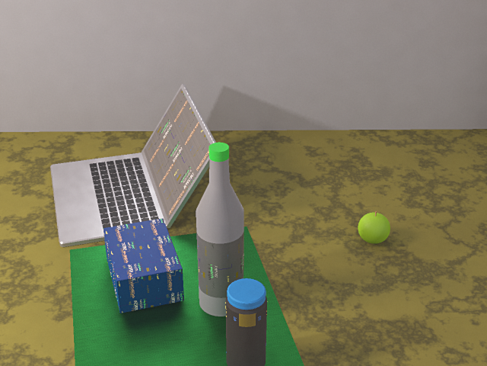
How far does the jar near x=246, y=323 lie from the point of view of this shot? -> 104 cm
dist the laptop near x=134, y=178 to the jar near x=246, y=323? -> 62 cm
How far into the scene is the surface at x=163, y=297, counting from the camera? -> 123 cm
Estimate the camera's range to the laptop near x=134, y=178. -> 157 cm
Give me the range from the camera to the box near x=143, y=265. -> 122 cm
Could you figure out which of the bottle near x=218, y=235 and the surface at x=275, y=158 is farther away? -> the surface at x=275, y=158
